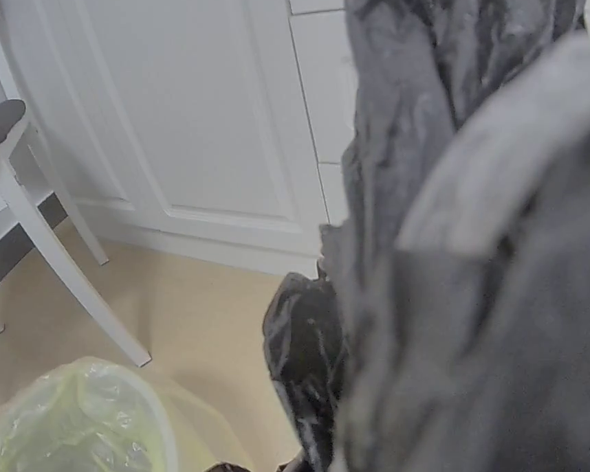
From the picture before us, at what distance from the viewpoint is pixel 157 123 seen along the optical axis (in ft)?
1.784

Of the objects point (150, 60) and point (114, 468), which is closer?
point (114, 468)

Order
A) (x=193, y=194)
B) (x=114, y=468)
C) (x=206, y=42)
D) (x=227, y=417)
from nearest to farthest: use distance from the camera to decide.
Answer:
(x=114, y=468), (x=206, y=42), (x=227, y=417), (x=193, y=194)

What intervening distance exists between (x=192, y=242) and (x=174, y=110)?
30.5 cm

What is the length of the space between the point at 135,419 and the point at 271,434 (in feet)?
0.796

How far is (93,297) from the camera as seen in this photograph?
503 millimetres

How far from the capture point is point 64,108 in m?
0.629

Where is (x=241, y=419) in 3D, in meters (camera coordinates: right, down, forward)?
(-0.085, 0.265, 0.492)

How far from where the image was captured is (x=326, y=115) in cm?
40.6

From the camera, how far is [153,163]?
61.5 cm

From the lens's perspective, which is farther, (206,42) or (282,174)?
(282,174)

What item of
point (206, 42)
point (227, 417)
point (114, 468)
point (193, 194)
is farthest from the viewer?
point (193, 194)

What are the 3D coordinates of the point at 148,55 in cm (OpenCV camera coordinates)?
(-21.1, -24.8, 46.1)

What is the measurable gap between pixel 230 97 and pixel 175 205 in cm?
28.7

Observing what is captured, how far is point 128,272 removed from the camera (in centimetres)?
81.2

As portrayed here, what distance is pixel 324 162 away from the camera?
0.458 m

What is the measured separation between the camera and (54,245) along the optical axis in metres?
0.443

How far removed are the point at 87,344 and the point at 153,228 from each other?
0.911ft

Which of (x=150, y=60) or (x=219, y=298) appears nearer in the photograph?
(x=150, y=60)

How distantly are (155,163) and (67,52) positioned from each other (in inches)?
9.75

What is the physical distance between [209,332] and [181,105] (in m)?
0.380

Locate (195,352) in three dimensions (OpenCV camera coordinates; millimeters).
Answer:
(-175, 198, 603)

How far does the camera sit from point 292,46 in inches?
14.45
